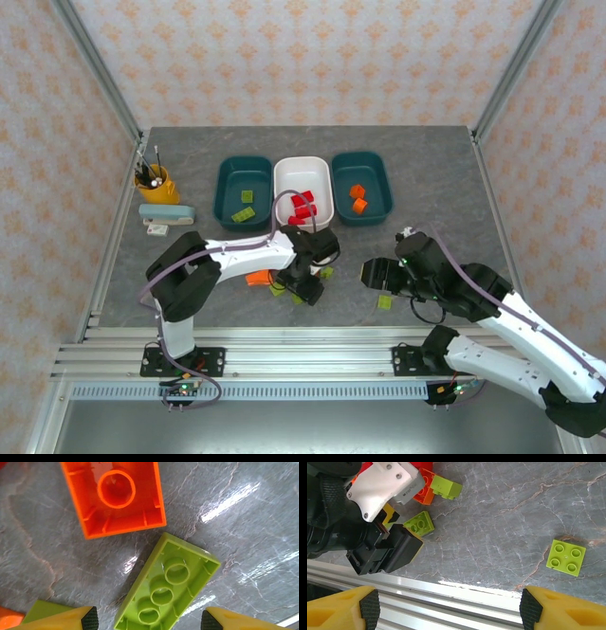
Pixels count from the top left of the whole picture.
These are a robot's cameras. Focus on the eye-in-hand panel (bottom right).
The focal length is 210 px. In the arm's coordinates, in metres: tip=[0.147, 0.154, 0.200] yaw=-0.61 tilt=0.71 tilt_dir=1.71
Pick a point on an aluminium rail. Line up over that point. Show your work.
Aluminium rail: at (478, 596)
Where the gripper would land: (526, 550)
Error right in the picture: about -0.064 m
Error up in the picture: about -0.065 m
Picture right, in the arm's axes = (cos(yaw), sin(yaw)) = (cos(-0.61), sin(-0.61)) = (0.820, -0.573)
Picture up, in the arm's axes = (-sin(yaw), cos(yaw)) = (0.573, 0.820)
Move = error right * picture right + error up * picture up = -0.064 * (0.820, -0.573) + (-0.065) * (0.573, 0.820) = (-0.090, -0.017) m
Goal = tip + move = (0.147, 0.154) + (-0.090, -0.017) = (0.057, 0.137) m
Distance to move = sqrt((-0.090)^2 + (-0.017)^2) = 0.092 m
Already lined up (within 0.02 m)? 0.092 >= 0.02, so no
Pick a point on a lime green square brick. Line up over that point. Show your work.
Lime green square brick: at (566, 557)
Where the gripper would land: (526, 550)
Error right in the picture: about 0.043 m
Error up in the picture: about -0.003 m
Picture right, in the arm's axes = (cos(yaw), sin(yaw)) = (cos(-0.61), sin(-0.61)) = (0.820, -0.573)
Picture up, in the arm's axes = (-sin(yaw), cos(yaw)) = (0.573, 0.820)
Move = error right * picture right + error up * picture up = 0.043 * (0.820, -0.573) + (-0.003) * (0.573, 0.820) = (0.034, -0.027) m
Goal = tip + move = (0.147, 0.154) + (0.034, -0.027) = (0.181, 0.127) m
Distance to move = sqrt(0.034^2 + (-0.027)^2) = 0.043 m
Already lined up (within 0.02 m)? 0.043 >= 0.02, so no
